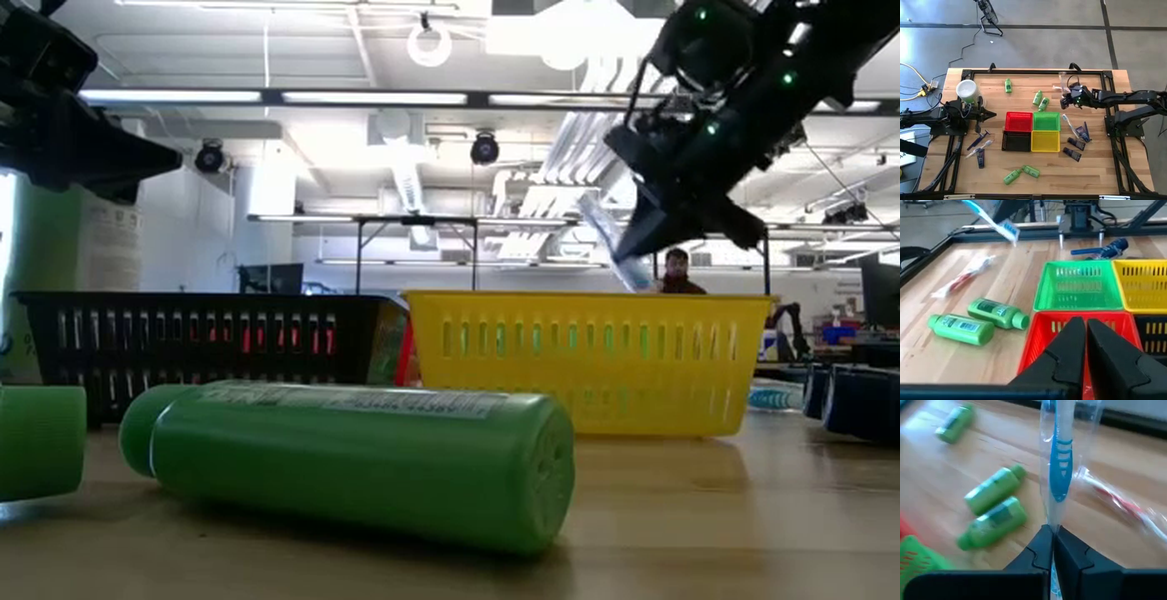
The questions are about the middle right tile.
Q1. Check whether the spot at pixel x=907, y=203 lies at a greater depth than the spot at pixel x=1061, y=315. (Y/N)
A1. Y.

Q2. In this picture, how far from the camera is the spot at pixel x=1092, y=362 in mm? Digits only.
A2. 89

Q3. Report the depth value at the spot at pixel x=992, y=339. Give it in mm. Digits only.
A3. 383

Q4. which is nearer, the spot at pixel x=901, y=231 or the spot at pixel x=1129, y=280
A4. spot at pixel x=1129, y=280

